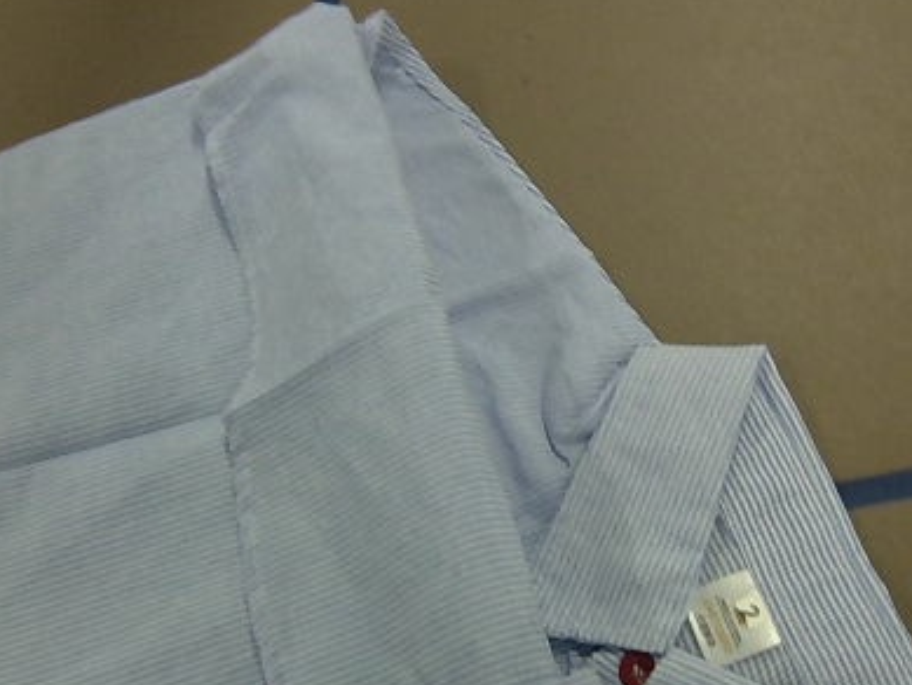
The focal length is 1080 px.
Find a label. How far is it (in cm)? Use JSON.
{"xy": [730, 620], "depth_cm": 33.8}
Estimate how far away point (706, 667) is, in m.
0.328
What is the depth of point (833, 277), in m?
0.376
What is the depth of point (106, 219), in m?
0.426
